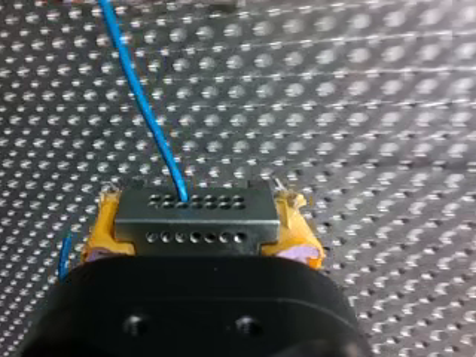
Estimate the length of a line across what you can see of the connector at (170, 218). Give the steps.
Actual size ≈ 4.4 cm
Opposite edges: (112, 219), (278, 217)
Apparent size = √((278 - 112)² + (219 - 217)²) = 166 px
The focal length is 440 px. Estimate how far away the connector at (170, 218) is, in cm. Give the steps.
Distance = focal length · actual size / apparent size = 440 · 4.4 / 166 = 11.7 cm
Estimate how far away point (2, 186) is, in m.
0.42
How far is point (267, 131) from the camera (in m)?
0.32
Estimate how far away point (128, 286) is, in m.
0.08
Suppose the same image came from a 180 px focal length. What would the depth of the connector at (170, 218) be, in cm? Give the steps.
Distance = focal length · actual size / apparent size = 180 · 4.4 / 166 = 4.8 cm
